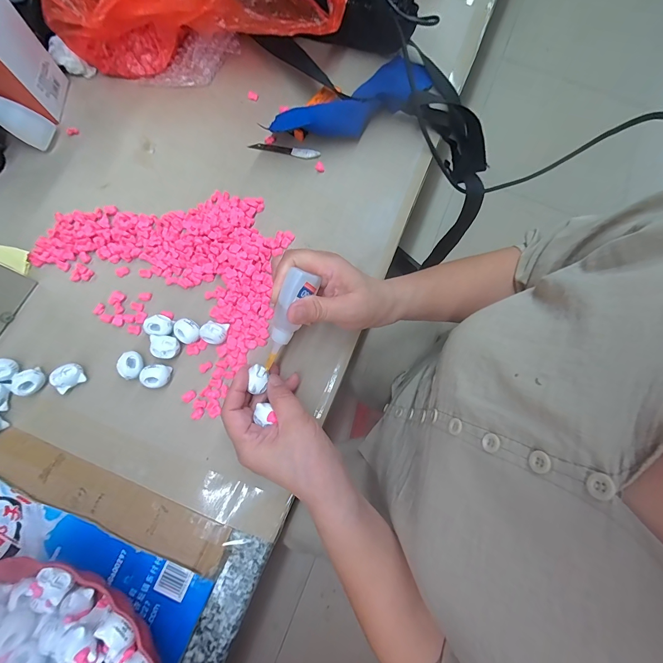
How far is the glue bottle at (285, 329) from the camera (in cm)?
28.0
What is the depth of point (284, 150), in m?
0.386
